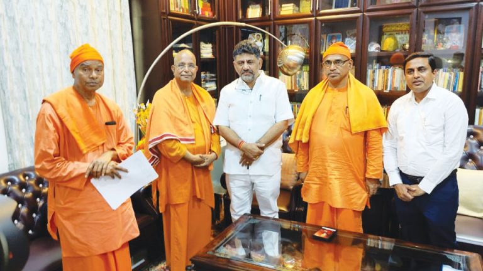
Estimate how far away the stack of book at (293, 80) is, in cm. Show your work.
Edge pixels: (278, 77), (308, 77)
Actual size ≈ 32.3 cm
Apparent size = 308 - 278 = 30 px
Focal length ≈ 360 px
Distance = focal length × actual size / apparent size = 360 × 32.3 / 30 = 387.6 cm
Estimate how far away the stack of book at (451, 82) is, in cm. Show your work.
Edge pixels: (435, 80), (463, 80)
Actual size ≈ 25.2 cm
Apparent size = 463 - 435 = 28 px
Distance = focal length × actual size / apparent size = 360 × 25.2 / 28 = 324.0 cm
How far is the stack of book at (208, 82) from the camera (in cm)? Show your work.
Edge pixels: (208, 71), (208, 91)
Actual size ≈ 21.3 cm
Apparent size = 91 - 71 = 20 px
Distance = focal length × actual size / apparent size = 360 × 21.3 / 20 = 383.4 cm
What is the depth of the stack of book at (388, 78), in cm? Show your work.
Edge pixels: (366, 78), (404, 78)
Actual size ≈ 36.9 cm
Apparent size = 404 - 366 = 38 px
Distance = focal length × actual size / apparent size = 360 × 36.9 / 38 = 349.6 cm
